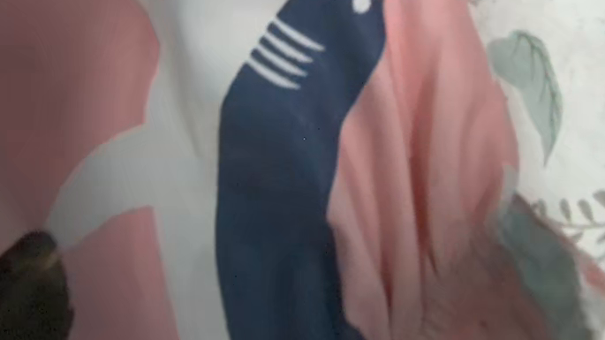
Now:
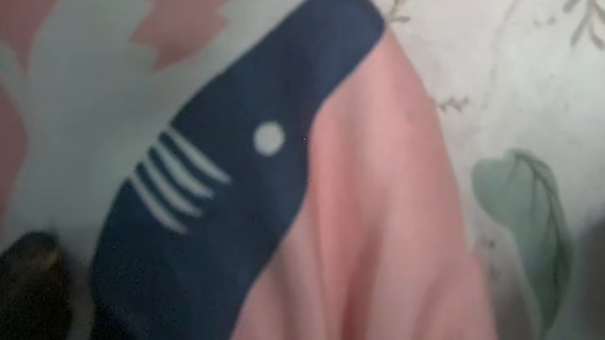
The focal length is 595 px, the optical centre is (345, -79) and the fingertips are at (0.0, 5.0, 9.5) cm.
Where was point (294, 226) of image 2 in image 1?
[378, 65]
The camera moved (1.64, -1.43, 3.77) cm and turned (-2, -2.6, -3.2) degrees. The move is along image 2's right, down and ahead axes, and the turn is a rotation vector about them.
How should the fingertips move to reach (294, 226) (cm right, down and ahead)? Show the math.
Same point in image 1: (378, 65)
Lens distortion: small
Without the rotation = (378, 65) rotated by (2, 2.6, 3.2) degrees = (397, 46)
Disparity in y = 46 − 226 = -180 px
Pixels from centre = 46 − (-79) = 125 px
Depth = (focal length × move down − pixels from centre × move ahead) / disparity = (595 × (-1.43) − 125 × 3.77) / (-180) = (-850.85 − 471.25) / (-180) = -1322.1 / (-180) = 7.3 cm
Right of the camera ≈ -0.6 cm
Down from the camera ≈ 3.5 cm
From the fingertips = (right, down, depth) − fingertips = (-0.6, 3.5, 7.3) − (0.0, 5.0, 9.5) = (-0.6, -1.5, -2.2) cm
Is that point where the fingertips would close? no
